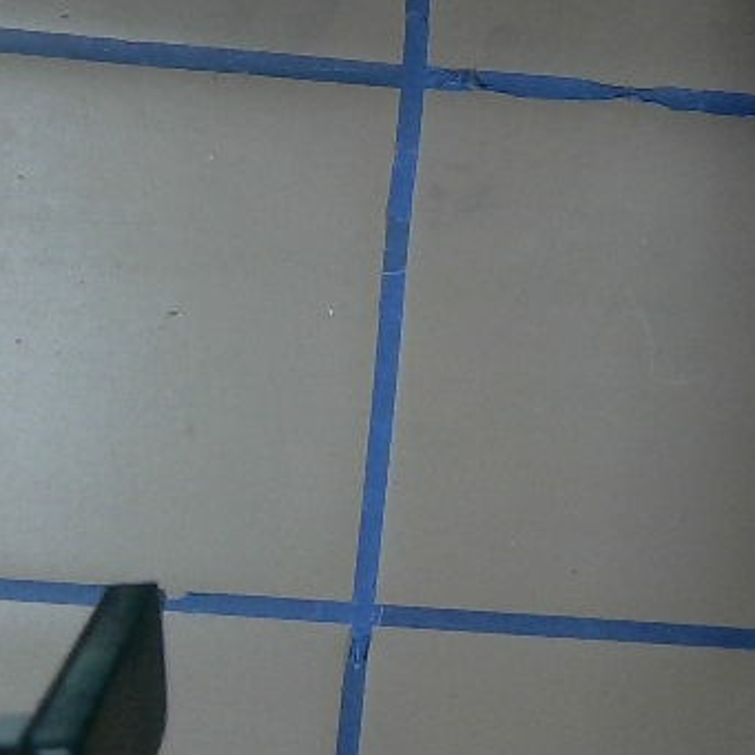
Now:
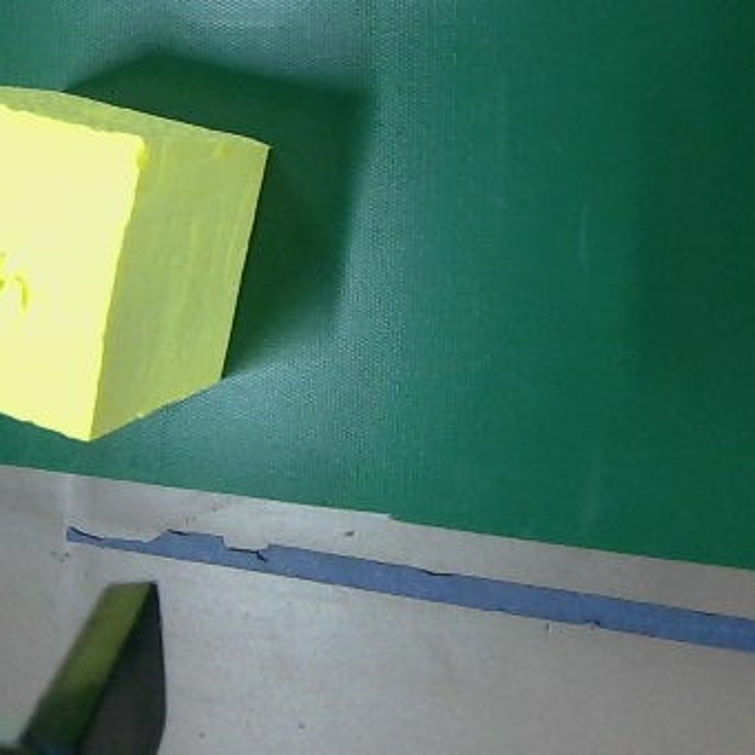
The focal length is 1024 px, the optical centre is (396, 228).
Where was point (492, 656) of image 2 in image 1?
[174, 109]
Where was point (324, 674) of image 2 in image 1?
[40, 136]
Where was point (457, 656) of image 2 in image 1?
[147, 111]
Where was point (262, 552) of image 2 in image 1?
out of view
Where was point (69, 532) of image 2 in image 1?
out of view
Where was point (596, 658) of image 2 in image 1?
[250, 104]
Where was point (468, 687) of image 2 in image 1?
[155, 135]
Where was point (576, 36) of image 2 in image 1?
out of view
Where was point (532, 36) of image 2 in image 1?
out of view
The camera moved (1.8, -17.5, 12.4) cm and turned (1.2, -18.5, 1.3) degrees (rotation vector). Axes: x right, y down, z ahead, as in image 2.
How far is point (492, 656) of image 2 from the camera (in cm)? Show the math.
Match in image 1: (174, 109)
Lens distortion: small
Corrected for the turn = (174, 109) rotated by (-1.2, 18.5, -1.3) degrees = (506, 134)
Shift in y = 134 − 656 = -522 px
Pixels from centre = 134 − 228 = -94 px
Depth = (focal length × move down − pixels from centre × move ahead) ÷ shift = (1024 × (-17.5) − (-94) × 12.4) ÷ (-522) = (-17920 − (-1165.6)) ÷ (-522) = -16754.4 ÷ (-522) = 32.1 cm
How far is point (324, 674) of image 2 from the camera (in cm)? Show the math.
Match in image 1: (40, 136)
Lens distortion: small
Corrected for the turn = (40, 136) rotated by (-1.2, 18.5, -1.3) degrees = (383, 166)
Shift in y = 166 − 674 = -508 px
Pixels from centre = 166 − 228 = -62 px
Depth = (focal length × move down − pixels from centre × move ahead) ÷ shift = (1024 × (-17.5) − (-62) × 12.4) ÷ (-508) = (-17920 − (-768.8)) ÷ (-508) = -17151.2 ÷ (-508) = 33.8 cm
